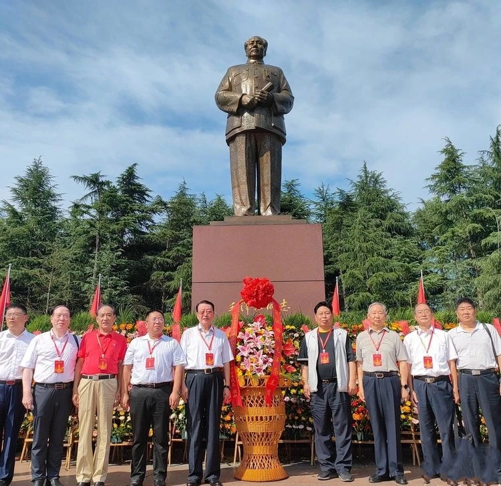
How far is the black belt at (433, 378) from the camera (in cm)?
395.7
